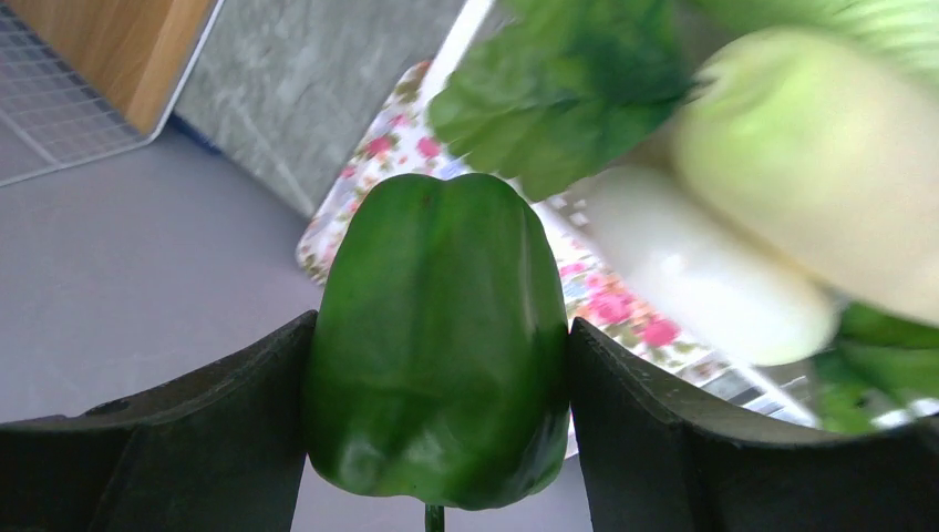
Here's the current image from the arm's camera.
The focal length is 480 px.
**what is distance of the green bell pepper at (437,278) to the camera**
4.4 inches.

